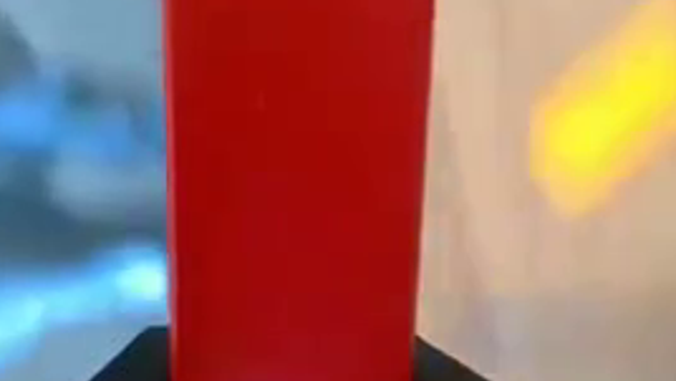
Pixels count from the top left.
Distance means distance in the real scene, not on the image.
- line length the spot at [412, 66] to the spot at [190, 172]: 22 mm
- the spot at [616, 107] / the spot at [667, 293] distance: 67 mm
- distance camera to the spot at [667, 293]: 300 mm
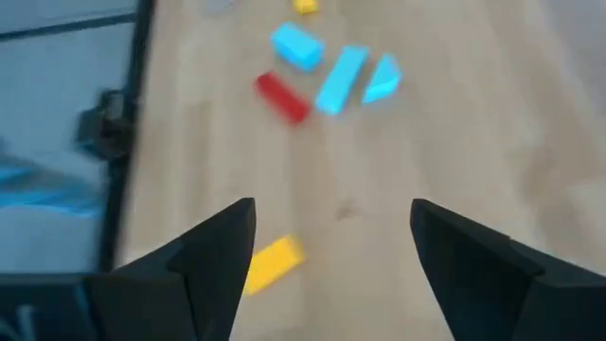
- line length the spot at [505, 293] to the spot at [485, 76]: 406 mm
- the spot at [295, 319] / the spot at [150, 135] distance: 280 mm
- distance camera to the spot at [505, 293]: 63 mm
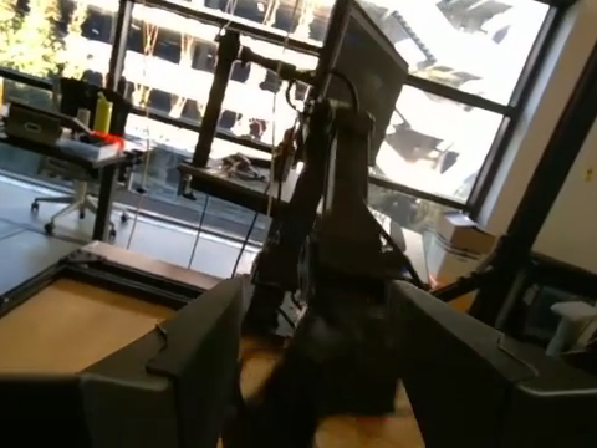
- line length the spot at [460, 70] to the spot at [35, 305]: 3282 mm
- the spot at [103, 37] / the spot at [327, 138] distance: 3246 mm
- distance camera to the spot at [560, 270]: 3127 mm
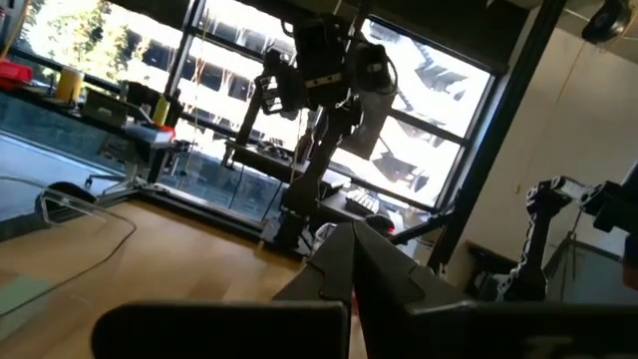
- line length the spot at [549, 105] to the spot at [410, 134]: 1332 mm
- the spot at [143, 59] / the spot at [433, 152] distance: 3132 mm
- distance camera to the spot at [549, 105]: 3090 mm
